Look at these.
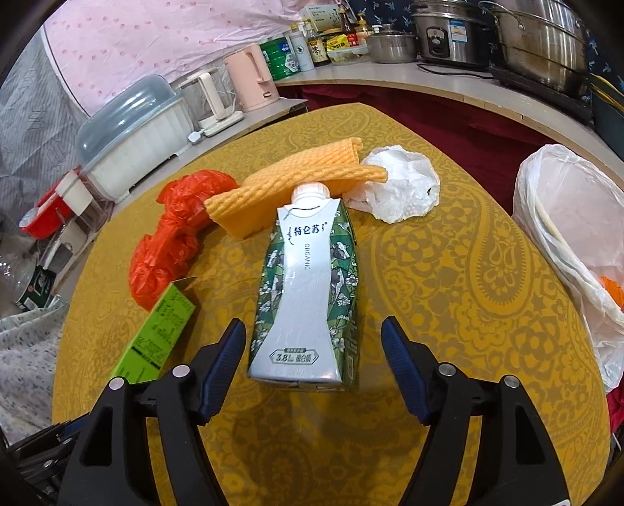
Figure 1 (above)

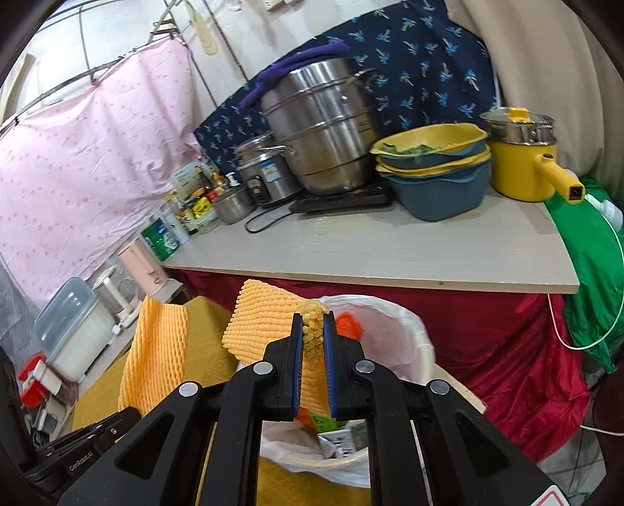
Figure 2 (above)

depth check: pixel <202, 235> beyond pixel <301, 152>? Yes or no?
yes
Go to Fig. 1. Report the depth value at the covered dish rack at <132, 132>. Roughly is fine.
approximately 0.47m
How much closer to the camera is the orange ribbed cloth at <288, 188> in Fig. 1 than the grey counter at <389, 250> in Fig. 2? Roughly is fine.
0.23m
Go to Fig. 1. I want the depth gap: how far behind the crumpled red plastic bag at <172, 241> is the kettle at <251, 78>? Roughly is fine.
approximately 0.43m
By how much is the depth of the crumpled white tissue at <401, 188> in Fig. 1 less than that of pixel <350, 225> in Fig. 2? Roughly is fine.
0.34m
